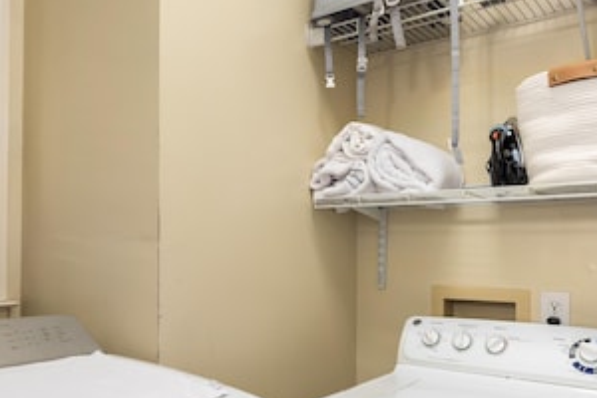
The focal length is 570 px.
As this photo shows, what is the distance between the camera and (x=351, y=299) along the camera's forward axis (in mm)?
2090

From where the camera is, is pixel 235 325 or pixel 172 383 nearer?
pixel 172 383

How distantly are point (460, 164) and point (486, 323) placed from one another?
514 millimetres

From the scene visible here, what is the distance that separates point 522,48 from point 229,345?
1.28 meters

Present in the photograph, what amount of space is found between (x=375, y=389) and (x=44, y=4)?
4.81 feet

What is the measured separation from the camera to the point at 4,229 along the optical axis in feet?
5.50

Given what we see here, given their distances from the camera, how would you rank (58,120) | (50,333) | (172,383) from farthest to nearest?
1. (58,120)
2. (50,333)
3. (172,383)

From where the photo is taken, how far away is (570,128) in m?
1.47

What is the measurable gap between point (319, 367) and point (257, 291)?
424mm

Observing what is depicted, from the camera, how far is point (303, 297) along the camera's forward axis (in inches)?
71.9

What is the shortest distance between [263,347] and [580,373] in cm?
83

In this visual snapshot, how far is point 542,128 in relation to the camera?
1518 millimetres

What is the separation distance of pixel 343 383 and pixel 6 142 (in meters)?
1.37

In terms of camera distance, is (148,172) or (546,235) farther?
(546,235)

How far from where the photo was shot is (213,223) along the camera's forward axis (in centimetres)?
152

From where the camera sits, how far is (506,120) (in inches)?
73.5

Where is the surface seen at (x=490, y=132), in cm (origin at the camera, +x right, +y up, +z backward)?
(59, 20, -184)

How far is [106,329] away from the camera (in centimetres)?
146

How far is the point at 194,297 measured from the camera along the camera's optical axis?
145 centimetres

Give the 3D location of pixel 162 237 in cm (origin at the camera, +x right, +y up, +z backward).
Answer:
(-34, -10, -138)

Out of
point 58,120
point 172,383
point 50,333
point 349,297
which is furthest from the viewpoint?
point 349,297

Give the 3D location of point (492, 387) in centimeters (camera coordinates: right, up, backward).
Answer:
(51, -50, -150)

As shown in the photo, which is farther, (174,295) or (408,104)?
(408,104)
